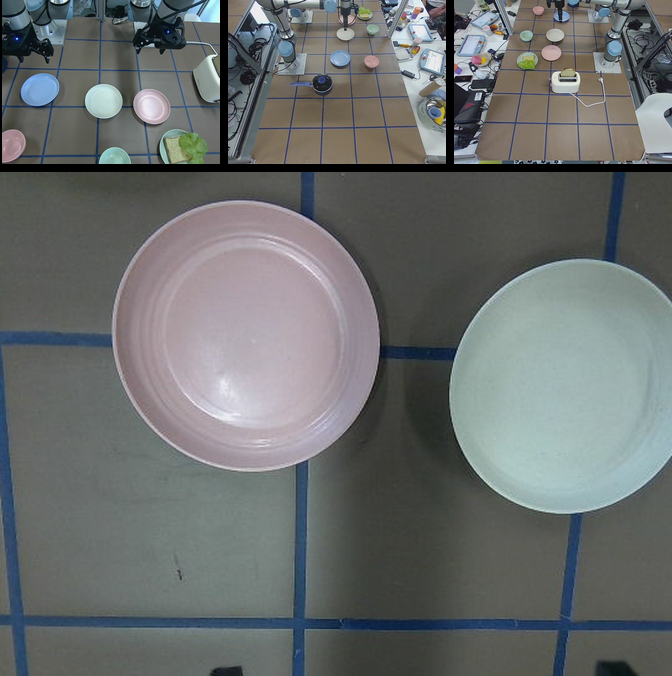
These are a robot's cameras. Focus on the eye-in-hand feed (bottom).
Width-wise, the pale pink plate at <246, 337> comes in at 0.205 m.
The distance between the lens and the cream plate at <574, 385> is 0.480 m.
